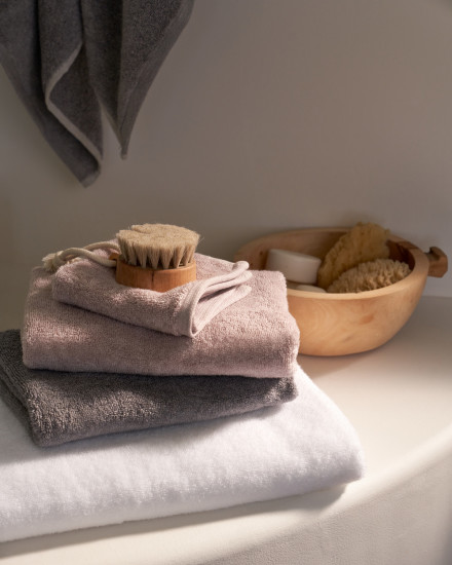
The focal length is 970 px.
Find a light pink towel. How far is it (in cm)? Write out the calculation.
Position in the image: (159, 351)
Endpoints: (22, 337), (297, 337)
Size in the image = 297 - 22 = 275 px
Actual size: about 23.6 cm
Distance = focal length * actual size / size in the image = 970 * 23.6 / 275 = 83.2 cm
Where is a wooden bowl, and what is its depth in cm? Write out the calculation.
Position in the image: (349, 308)
Endpoints: (236, 259), (417, 302)
Size in the image = sqrt((417 - 236)^2 + (302 - 259)^2) = 186 px
Actual size: about 20.0 cm
Distance = focal length * actual size / size in the image = 970 * 20.0 / 186 = 104.3 cm
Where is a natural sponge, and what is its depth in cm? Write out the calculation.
Position in the image: (370, 276)
Endpoints: (328, 288), (408, 266)
Size in the image = sqrt((408 - 328)^2 + (288 - 266)^2) = 83 px
Actual size: about 9.3 cm
Distance = focal length * actual size / size in the image = 970 * 9.3 / 83 = 108.7 cm
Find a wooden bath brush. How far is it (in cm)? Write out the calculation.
Position in the image: (142, 257)
Endpoints: (43, 259), (193, 255)
Size in the image = sqrt((193 - 43)^2 + (259 - 255)^2) = 150 px
Actual size: about 13.4 cm
Distance = focal length * actual size / size in the image = 970 * 13.4 / 150 = 86.7 cm
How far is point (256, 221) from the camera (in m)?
1.238
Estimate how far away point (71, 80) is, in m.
1.105
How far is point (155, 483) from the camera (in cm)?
79.4
